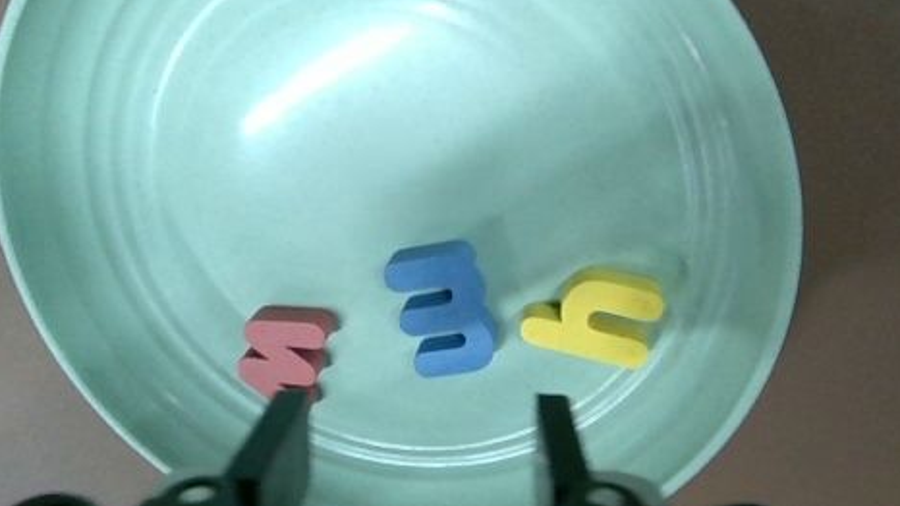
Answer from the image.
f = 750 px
**Robot, is the green plate located at <338, 29> under 0.041 m from your finger tips? Yes or no?**
no

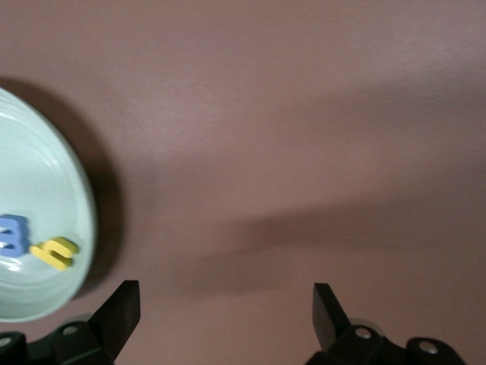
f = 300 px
**Robot, is the green plate located at <44, 185> under 0.11 m from your finger tips? Yes or no?**
no

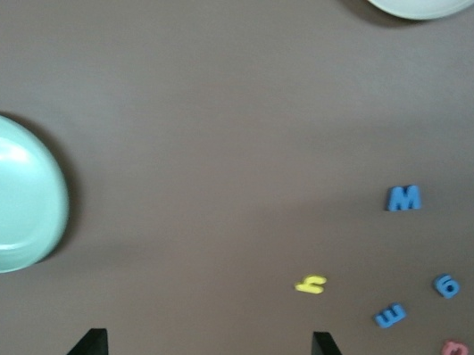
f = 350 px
**Robot, is the green plate located at <6, 196> under 0.16 m from your finger tips? Yes or no?**
no

